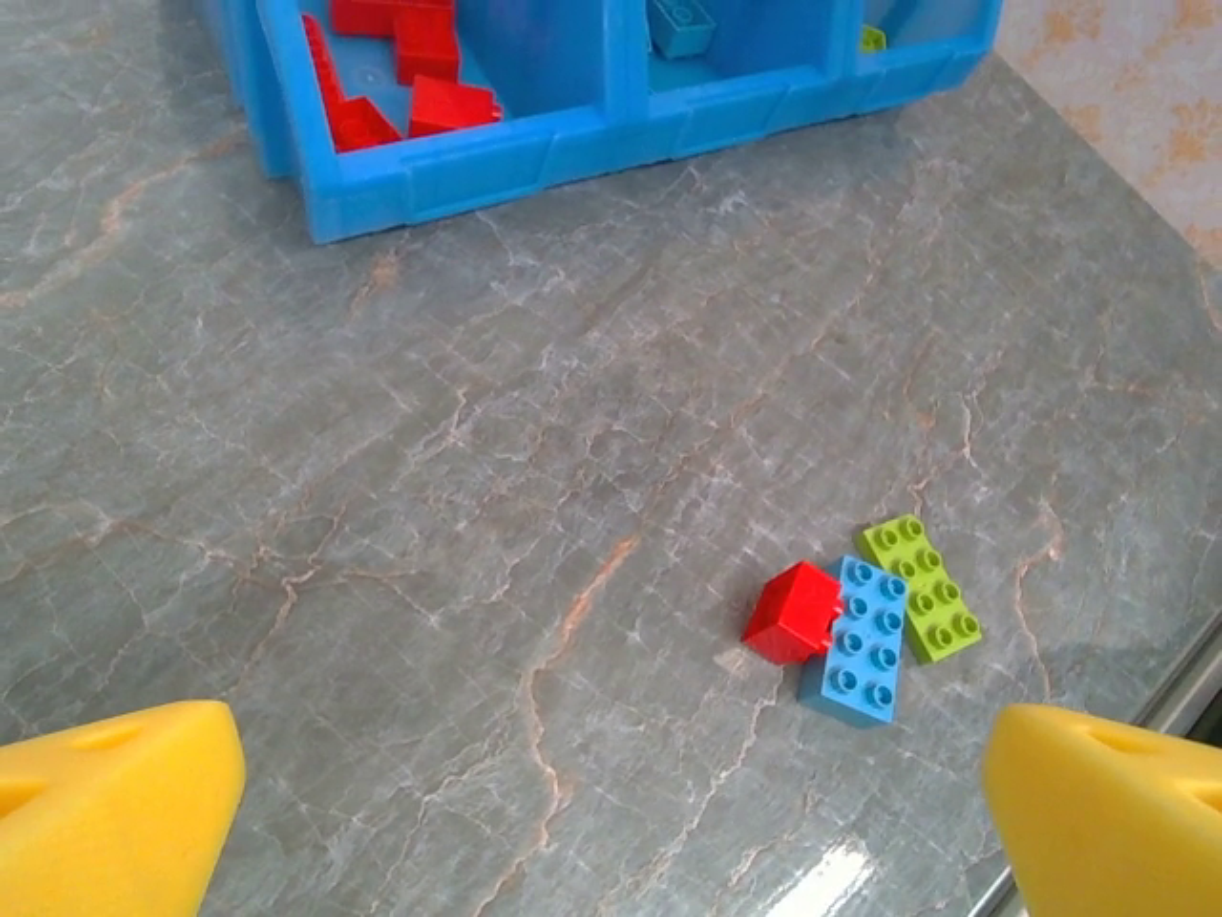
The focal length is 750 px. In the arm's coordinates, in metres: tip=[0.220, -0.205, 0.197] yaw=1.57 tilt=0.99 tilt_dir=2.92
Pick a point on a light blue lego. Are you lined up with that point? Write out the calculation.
Light blue lego: pixel (865, 639)
Spot straight below the gripper: (443, 821)
Error right in the image: about 0.162 m
Error up in the image: about 0.068 m
Image right, in the arm's axes = (cos(yaw), sin(yaw)) = (cos(1.57), sin(1.57)) = (0.001, 1.000)
Image up, in the arm's axes = (-sin(yaw), cos(yaw)) = (-1.000, 0.001)
Move = error right * image right + error up * image up = 0.162 * (0.001, 1.000) + 0.068 * (-1.000, 0.001) = (-0.068, 0.162) m
Target = tip + move = (0.220, -0.205) + (-0.068, 0.162) = (0.152, -0.043) m
Length of the move = sqrt((-0.068)^2 + 0.162^2) = 0.176 m
Lined up (within 0.02 m)? 0.176 >= 0.02, so no
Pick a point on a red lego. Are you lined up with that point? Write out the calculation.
Red lego: pixel (789, 612)
Spot straight below the gripper: (443, 821)
Error right in the image: about 0.121 m
Error up in the image: about 0.073 m
Image right, in the arm's axes = (cos(yaw), sin(yaw)) = (cos(1.57), sin(1.57)) = (0.001, 1.000)
Image up, in the arm's axes = (-sin(yaw), cos(yaw)) = (-1.000, 0.001)
Move = error right * image right + error up * image up = 0.121 * (0.001, 1.000) + 0.073 * (-1.000, 0.001) = (-0.073, 0.121) m
Target = tip + move = (0.220, -0.205) + (-0.073, 0.121) = (0.147, -0.084) m
Length of the move = sqrt((-0.073)^2 + 0.121^2) = 0.141 m
Lined up (within 0.02 m)? 0.141 >= 0.02, so no
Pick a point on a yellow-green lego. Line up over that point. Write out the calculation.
Yellow-green lego: pixel (921, 587)
Spot straight below the gripper: (443, 821)
Error right in the image: about 0.203 m
Error up in the image: about 0.097 m
Image right, in the arm's axes = (cos(yaw), sin(yaw)) = (cos(1.57), sin(1.57)) = (0.001, 1.000)
Image up, in the arm's axes = (-sin(yaw), cos(yaw)) = (-1.000, 0.001)
Move = error right * image right + error up * image up = 0.203 * (0.001, 1.000) + 0.097 * (-1.000, 0.001) = (-0.097, 0.203) m
Target = tip + move = (0.220, -0.205) + (-0.097, 0.203) = (0.123, -0.002) m
Length of the move = sqrt((-0.097)^2 + 0.203^2) = 0.225 m
Lined up before moving (within 0.02 m)? 0.225 >= 0.02, so no
